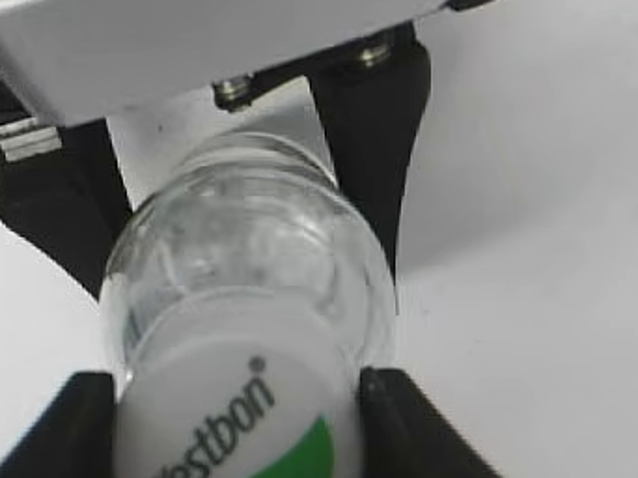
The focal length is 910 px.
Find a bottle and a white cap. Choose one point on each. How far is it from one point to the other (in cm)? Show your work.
Bottle: pixel (247, 299), depth ≈ 11.3 cm
White cap: pixel (237, 417), depth ≈ 10.5 cm
Gap across the image ≈ 1.3 cm
Depth gap = 11.3 − 10.5 = 0.8 cm
Straight-line distance = √(gap across the image² + depth gap²) = √(1.3² + 0.8²) = 1.5 cm
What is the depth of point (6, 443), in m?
0.297
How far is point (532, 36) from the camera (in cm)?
26.5
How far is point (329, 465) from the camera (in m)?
0.106
